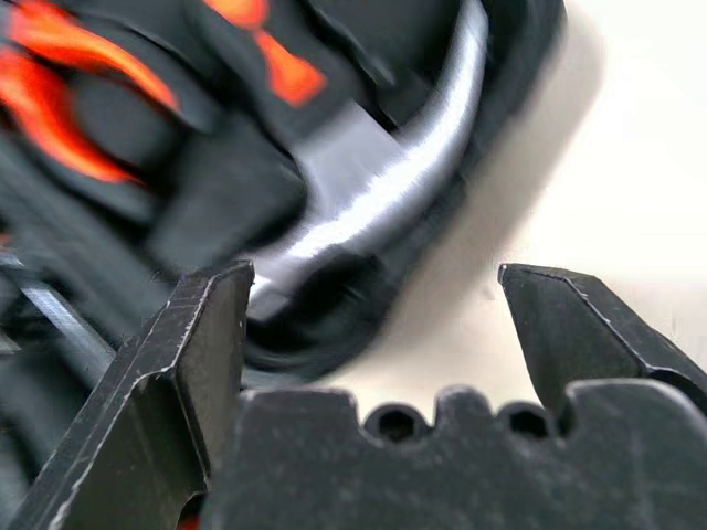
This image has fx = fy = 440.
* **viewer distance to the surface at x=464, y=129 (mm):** 119
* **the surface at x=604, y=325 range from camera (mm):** 67
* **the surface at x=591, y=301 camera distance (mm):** 72
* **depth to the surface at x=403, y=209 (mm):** 121
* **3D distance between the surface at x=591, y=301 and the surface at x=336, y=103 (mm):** 88
